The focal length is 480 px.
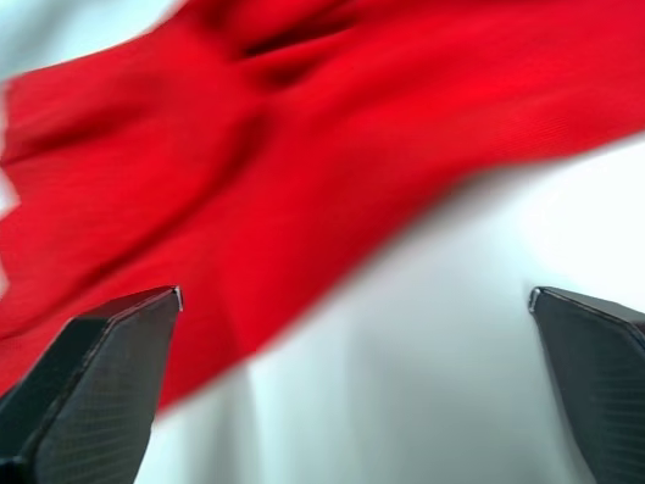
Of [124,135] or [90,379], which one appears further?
[124,135]

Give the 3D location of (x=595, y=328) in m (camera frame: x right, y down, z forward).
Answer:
(0.045, 0.014, 0.077)

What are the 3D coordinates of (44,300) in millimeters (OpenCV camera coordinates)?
(-94, 20, 162)

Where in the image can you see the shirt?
(311, 144)

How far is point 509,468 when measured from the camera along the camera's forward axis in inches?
3.54

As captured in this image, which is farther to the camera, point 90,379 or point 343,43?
point 343,43

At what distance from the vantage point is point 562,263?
0.103m

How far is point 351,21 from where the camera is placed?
147 millimetres

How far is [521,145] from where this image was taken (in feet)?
0.358

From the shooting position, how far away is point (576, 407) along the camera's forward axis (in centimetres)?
8.2

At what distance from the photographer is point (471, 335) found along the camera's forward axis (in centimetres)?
10.4

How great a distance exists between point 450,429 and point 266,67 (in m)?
0.119

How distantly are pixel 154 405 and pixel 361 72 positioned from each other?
9.6 cm

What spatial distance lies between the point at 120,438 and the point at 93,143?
150 mm

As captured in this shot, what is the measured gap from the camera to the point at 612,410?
0.072 metres

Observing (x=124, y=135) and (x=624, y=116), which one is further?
(x=124, y=135)

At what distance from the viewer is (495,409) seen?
9.6 centimetres
